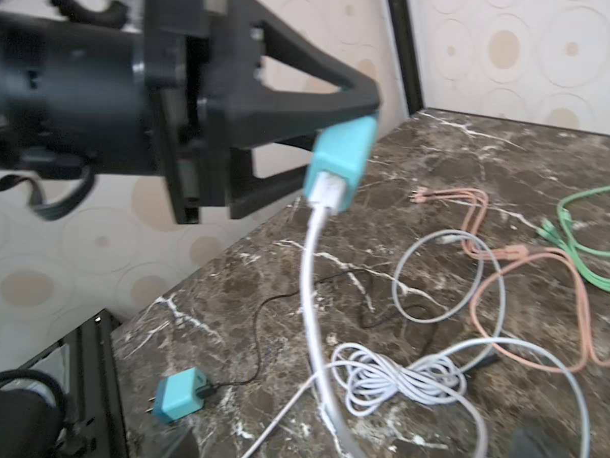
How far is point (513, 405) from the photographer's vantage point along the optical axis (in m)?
0.255

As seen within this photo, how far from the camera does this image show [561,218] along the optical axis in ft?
1.187

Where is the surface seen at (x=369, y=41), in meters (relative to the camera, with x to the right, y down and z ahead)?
(0.136, -0.355, 0.699)

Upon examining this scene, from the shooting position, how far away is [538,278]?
1.073 ft

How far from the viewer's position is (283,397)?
0.353 meters

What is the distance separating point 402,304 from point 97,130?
0.321m

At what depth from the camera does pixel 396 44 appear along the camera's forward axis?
719 millimetres

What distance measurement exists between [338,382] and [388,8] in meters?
0.673

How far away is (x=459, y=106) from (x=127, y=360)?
0.728 m

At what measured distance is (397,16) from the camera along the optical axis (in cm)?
68.0

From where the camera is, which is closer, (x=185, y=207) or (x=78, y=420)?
(x=185, y=207)

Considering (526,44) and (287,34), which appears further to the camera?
(526,44)

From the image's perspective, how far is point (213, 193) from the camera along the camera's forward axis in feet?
0.551

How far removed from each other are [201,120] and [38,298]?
22.80 inches

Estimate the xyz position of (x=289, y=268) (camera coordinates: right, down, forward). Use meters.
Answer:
(-0.019, 0.056, 0.505)

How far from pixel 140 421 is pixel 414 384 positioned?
318 mm

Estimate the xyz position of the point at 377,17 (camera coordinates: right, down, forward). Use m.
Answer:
(0.151, -0.397, 0.693)

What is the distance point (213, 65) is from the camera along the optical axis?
0.137 m

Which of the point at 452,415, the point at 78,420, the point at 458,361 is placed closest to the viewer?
the point at 452,415

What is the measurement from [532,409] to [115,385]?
48.3cm

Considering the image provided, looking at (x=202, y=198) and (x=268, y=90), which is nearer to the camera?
(x=268, y=90)

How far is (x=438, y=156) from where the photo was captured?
1.874ft

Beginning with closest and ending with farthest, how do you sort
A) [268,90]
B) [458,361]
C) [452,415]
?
[268,90]
[452,415]
[458,361]
